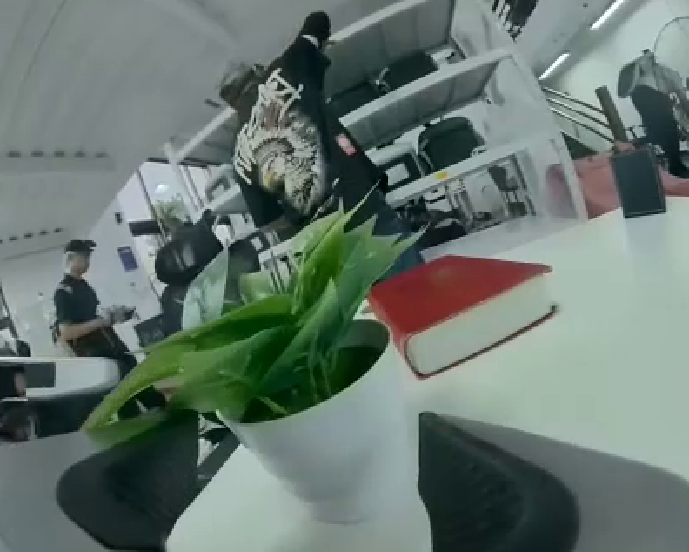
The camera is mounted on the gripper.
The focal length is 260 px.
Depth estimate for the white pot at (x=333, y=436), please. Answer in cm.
10.9 centimeters
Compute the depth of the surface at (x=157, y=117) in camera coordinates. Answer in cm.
206.0 centimeters
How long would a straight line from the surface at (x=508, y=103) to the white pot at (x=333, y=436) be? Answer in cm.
191.7 centimeters
